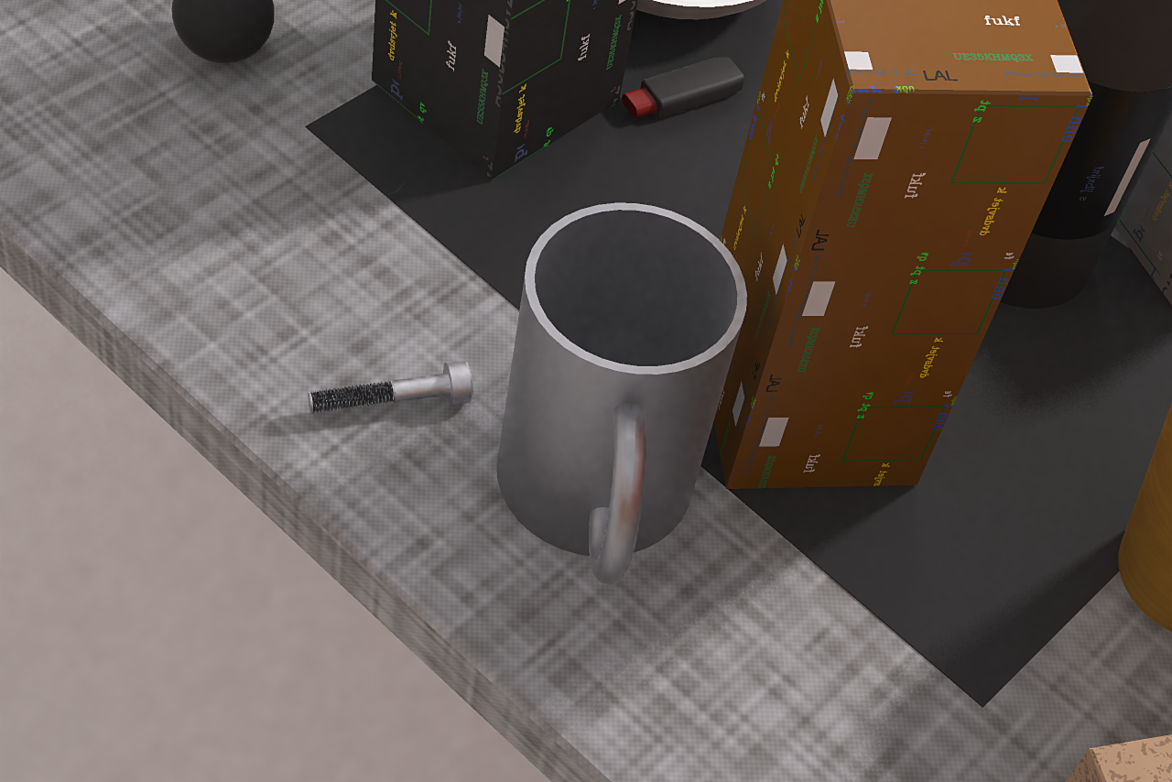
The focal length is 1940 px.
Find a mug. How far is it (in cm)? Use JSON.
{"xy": [602, 407], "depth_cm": 59.0}
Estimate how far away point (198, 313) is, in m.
0.697
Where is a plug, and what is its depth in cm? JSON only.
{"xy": [685, 88], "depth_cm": 78.4}
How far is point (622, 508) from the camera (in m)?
0.576
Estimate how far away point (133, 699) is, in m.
1.599
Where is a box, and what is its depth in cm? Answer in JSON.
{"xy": [884, 225], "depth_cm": 57.3}
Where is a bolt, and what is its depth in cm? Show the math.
Location: (400, 390)
Edges: (309, 402), (471, 380)
Apparent size = √((471 - 309)² + (402 - 380)²) = 163 px
Actual size ≈ 5.7 cm
Distance = focal length · actual size / apparent size = 1940 · 5.7 / 163 = 67.8 cm
